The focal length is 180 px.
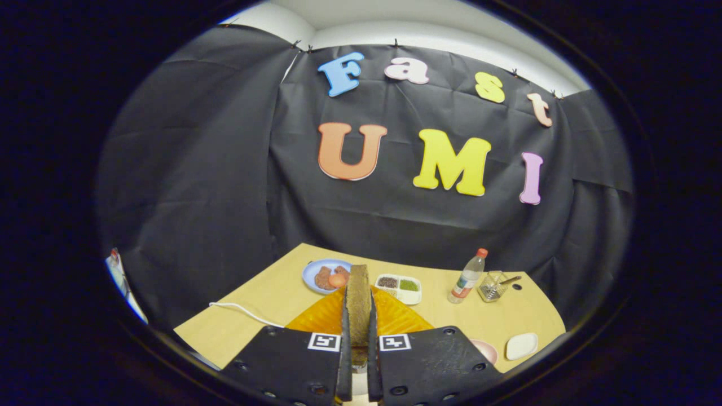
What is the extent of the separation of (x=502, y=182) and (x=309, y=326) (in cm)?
96.1

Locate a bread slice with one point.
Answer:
[359,301]

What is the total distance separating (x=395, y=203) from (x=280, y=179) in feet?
1.916

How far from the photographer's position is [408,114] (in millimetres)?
732

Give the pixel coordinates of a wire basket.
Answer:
[492, 286]

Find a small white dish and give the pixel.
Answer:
[522,345]

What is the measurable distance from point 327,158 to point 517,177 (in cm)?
96.6

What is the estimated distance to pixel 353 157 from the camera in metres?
0.798

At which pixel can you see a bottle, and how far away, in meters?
[468,276], 0.444 meters

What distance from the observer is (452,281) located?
599 mm

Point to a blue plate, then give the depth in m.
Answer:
(316, 270), 0.576 m

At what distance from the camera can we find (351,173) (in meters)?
0.806

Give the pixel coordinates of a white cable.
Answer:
[250,314]

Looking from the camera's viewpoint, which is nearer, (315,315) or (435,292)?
(315,315)

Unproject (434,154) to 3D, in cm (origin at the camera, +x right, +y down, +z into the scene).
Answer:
(30.8, -26.7, 74.8)

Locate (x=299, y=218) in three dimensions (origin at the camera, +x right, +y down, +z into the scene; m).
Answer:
(-0.340, 0.069, 0.878)

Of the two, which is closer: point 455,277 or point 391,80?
point 455,277

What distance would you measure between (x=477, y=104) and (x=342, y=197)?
2.944ft

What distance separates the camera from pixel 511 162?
26.34 inches

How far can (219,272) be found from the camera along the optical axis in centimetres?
56.7

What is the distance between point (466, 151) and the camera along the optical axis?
717 mm

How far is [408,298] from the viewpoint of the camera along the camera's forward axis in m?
0.481
